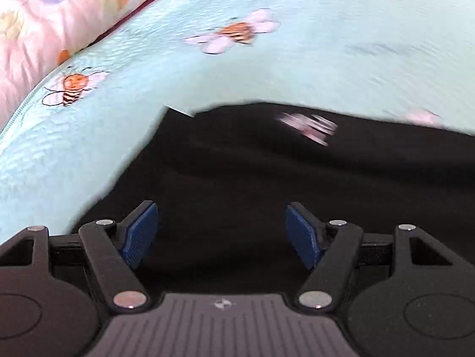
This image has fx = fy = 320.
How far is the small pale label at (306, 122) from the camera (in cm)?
35.1
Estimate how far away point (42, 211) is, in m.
0.354
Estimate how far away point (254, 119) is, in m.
0.345
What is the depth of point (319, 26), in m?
0.534
